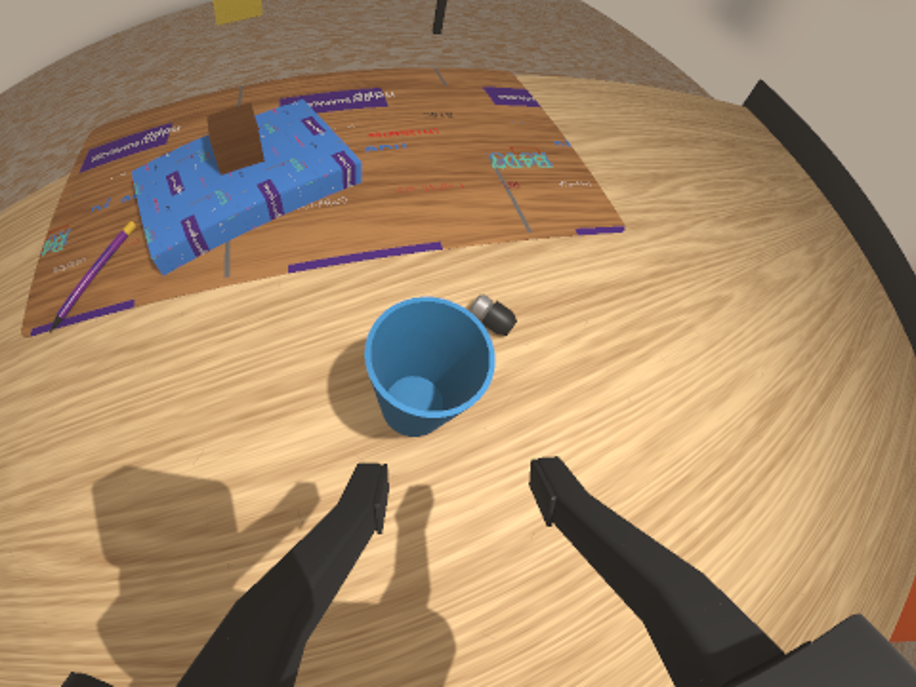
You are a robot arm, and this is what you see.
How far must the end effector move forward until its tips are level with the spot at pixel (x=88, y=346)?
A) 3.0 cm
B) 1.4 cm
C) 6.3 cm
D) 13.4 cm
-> D)
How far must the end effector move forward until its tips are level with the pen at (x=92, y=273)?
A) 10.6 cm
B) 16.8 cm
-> B)
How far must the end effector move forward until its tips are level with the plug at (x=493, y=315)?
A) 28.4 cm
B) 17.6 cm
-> B)
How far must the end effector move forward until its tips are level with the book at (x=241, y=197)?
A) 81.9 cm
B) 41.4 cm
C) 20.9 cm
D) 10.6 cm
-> C)
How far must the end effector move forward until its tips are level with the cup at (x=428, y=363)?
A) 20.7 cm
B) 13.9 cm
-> B)
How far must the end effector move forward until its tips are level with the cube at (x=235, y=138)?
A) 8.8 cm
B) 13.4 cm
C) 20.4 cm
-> C)
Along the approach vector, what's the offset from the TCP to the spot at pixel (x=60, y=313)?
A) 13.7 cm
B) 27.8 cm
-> A)
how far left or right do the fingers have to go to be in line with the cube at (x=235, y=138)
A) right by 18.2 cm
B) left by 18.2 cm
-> B)
